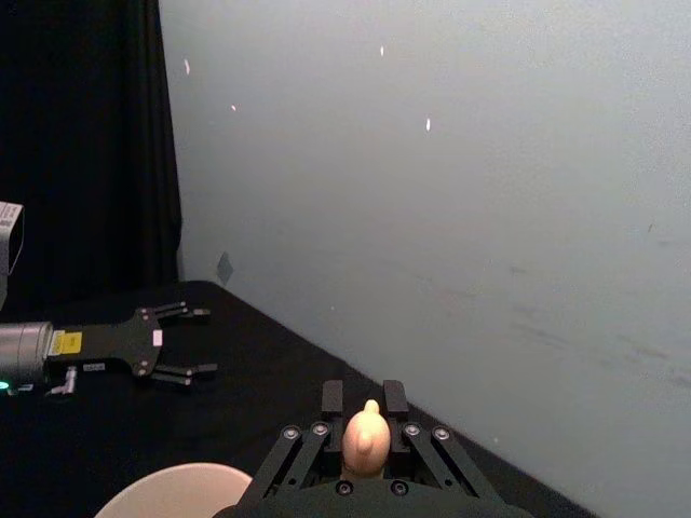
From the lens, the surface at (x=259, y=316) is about 79.6 cm away.
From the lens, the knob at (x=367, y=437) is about 13.3 cm away.
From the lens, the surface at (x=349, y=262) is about 62.2 cm away.
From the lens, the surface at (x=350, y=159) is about 58.5 cm away.
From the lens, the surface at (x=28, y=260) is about 89.5 cm away.
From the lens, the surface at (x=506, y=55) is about 41.0 cm away.
